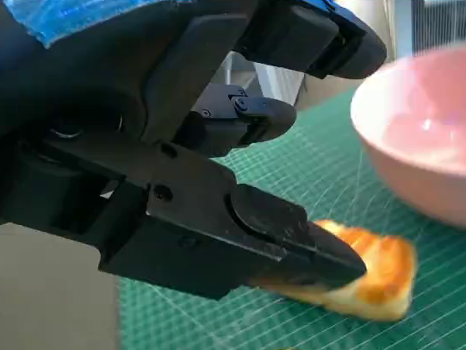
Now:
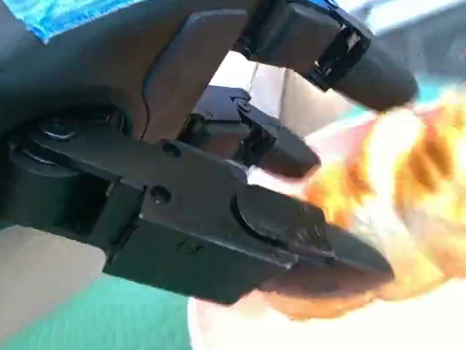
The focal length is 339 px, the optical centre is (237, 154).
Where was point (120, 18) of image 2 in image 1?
on the gripper
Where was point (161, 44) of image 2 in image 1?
on the gripper
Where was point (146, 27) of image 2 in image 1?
on the gripper
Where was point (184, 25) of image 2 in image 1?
on the gripper
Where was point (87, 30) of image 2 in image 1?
on the gripper
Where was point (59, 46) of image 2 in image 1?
on the gripper
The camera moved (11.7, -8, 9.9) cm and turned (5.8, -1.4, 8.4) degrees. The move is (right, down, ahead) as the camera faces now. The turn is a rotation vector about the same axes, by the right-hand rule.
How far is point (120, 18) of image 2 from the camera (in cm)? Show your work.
In image 1: it moves with the camera, so can't triangulate
Estimated depth ≈ 5.5 cm
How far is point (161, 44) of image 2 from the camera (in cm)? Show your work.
In image 1: it moves with the camera, so can't triangulate
Estimated depth ≈ 6.3 cm
